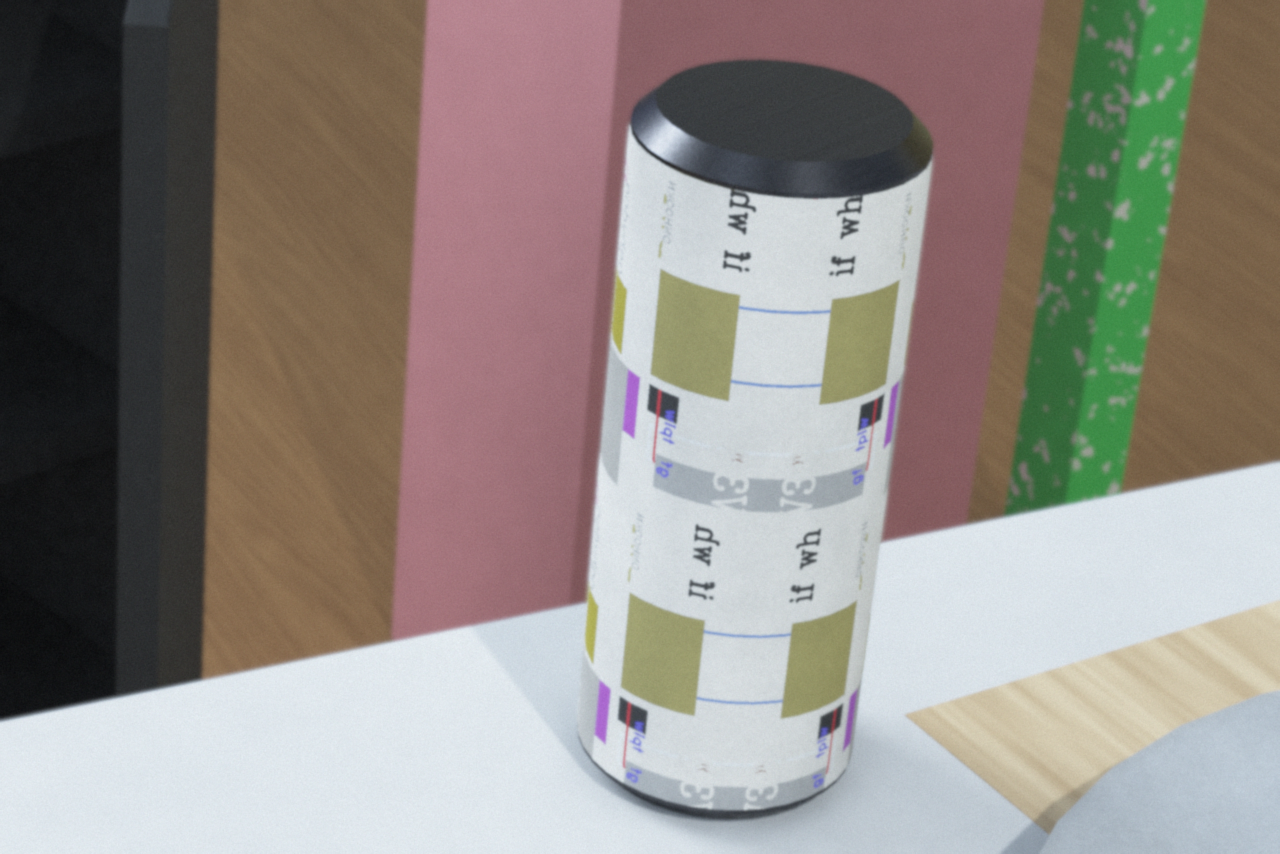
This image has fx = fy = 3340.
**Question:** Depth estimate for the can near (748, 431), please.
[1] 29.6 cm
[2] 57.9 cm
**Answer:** [2]

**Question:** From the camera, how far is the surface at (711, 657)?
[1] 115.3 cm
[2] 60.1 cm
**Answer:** [2]

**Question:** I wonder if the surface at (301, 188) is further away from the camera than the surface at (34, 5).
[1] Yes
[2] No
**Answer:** [1]

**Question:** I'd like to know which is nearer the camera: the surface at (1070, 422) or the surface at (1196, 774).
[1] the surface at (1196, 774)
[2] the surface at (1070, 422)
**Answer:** [1]

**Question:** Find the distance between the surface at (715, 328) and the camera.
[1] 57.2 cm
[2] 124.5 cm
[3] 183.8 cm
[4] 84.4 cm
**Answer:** [1]

